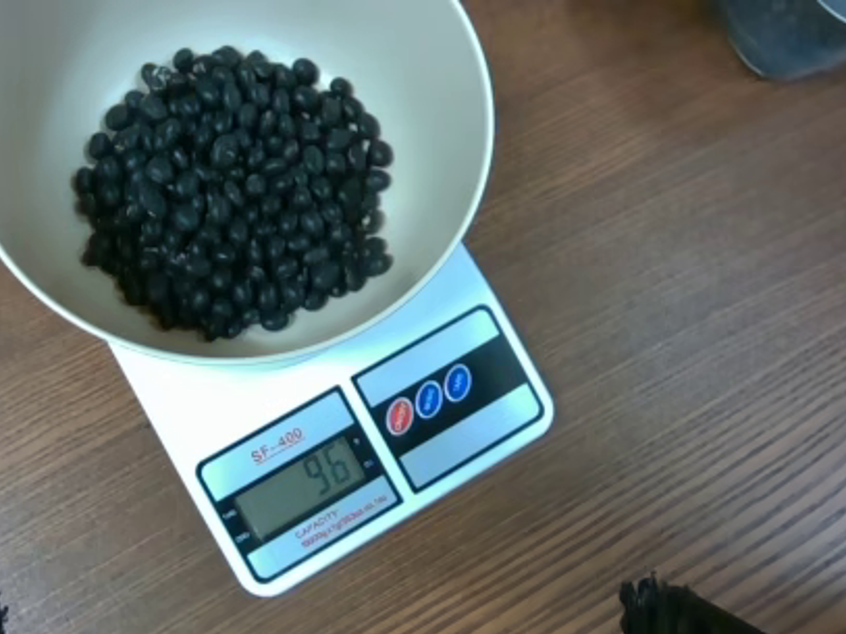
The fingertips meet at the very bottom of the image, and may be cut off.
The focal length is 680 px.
| required lateral move for the bean-filled bowl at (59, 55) | Left |
| wrist-cam vertical offset from the gripper axis to the bean-filled bowl | 7 centimeters up |
| remaining stroke from the gripper tips to the display | 16 centimeters |
